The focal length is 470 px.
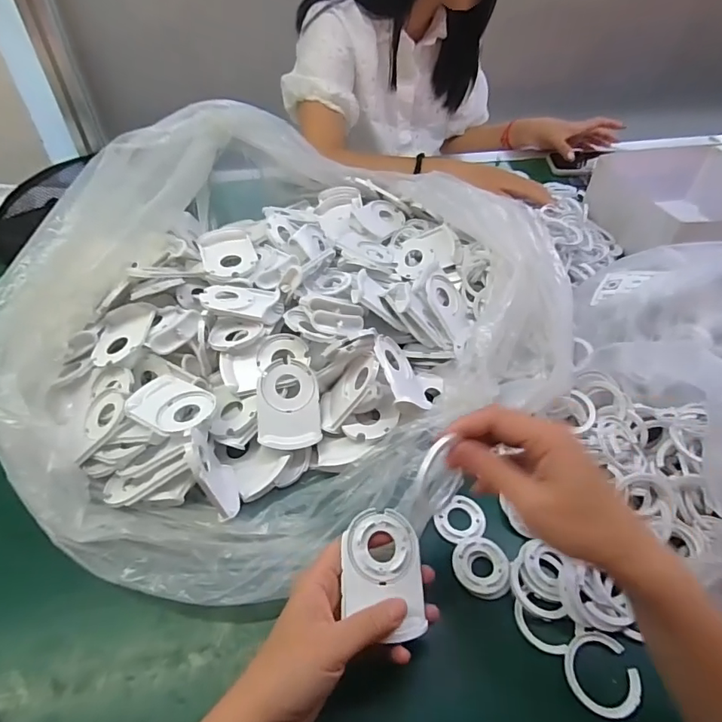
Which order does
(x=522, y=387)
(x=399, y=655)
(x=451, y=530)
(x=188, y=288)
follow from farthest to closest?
(x=188, y=288), (x=522, y=387), (x=451, y=530), (x=399, y=655)

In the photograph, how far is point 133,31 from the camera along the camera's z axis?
132.9cm

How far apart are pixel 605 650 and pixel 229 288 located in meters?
0.457

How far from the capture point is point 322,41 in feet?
2.545

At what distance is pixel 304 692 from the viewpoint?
264mm

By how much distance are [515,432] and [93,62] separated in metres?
1.663

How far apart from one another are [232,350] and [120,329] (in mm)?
133

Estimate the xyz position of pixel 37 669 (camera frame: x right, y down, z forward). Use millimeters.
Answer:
(-233, 222, 340)

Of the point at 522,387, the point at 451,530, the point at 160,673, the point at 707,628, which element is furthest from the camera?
the point at 522,387

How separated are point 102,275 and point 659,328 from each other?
59.8 centimetres

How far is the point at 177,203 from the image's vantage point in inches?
22.63

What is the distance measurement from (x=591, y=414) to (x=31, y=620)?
51.1cm

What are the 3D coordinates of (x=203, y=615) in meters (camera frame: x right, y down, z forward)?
(-0.121, 0.196, 0.365)

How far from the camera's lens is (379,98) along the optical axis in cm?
88.1

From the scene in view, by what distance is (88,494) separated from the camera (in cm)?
40.1

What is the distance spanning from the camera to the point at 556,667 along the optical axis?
34.6 centimetres

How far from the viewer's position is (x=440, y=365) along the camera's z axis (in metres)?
0.508

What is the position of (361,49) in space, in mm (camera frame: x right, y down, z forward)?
(1, -526, 798)

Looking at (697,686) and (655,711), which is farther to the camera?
(655,711)

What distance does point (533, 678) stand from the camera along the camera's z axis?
34.7cm

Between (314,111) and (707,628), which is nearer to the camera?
(707,628)

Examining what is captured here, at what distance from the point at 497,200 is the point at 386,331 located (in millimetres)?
203

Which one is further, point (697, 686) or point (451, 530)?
point (451, 530)
